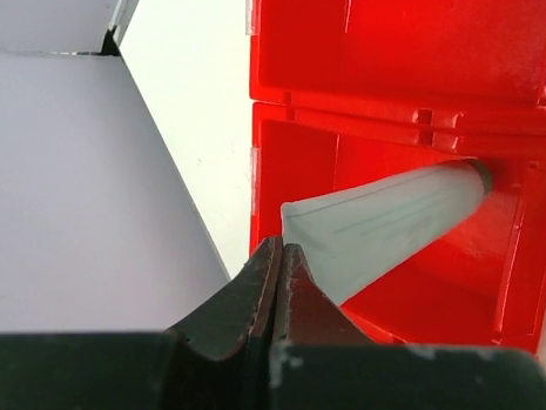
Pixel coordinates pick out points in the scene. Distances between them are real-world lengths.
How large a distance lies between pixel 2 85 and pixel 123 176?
0.545 feet

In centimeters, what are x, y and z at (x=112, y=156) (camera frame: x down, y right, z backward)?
(-5.8, -19.3, -56.5)

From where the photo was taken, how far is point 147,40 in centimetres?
51.5

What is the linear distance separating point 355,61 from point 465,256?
0.490ft

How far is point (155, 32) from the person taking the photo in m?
0.50

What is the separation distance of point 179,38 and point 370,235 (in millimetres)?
374

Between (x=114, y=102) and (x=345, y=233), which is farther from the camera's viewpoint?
(x=114, y=102)

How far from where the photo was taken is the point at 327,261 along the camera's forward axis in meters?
0.15

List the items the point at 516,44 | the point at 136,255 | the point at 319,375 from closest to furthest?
1. the point at 319,375
2. the point at 516,44
3. the point at 136,255

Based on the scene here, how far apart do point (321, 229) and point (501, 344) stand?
5.67 inches

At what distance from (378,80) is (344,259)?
182mm

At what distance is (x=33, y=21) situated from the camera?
0.54 metres

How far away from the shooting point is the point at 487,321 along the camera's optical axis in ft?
0.84

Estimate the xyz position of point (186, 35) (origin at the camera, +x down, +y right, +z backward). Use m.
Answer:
(-0.168, -0.086, -0.460)

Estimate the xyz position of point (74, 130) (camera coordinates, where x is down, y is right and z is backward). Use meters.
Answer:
(-0.088, -0.234, -0.555)

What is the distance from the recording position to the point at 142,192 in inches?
22.19

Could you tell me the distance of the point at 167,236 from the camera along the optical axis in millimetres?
551

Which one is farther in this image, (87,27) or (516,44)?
(87,27)

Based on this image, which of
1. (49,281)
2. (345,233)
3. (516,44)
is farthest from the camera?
(49,281)

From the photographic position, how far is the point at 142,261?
52.1 centimetres

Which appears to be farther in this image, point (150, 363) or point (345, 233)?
point (345, 233)

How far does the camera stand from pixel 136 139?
595 mm

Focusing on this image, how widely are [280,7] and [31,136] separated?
14.56 inches
